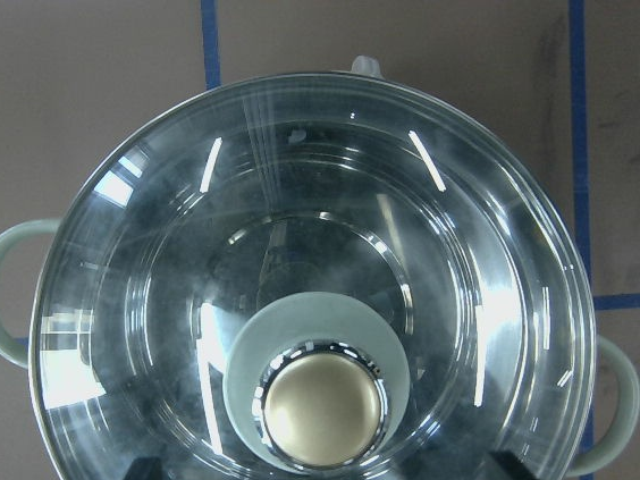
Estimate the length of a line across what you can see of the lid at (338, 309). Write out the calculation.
Physical size ≈ 23.5 cm
Endpoints: (35, 309), (591, 309)
Size in the image = 591 − 35 = 556 px
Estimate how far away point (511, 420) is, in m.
0.244
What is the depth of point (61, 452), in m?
0.229
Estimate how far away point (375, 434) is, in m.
0.167
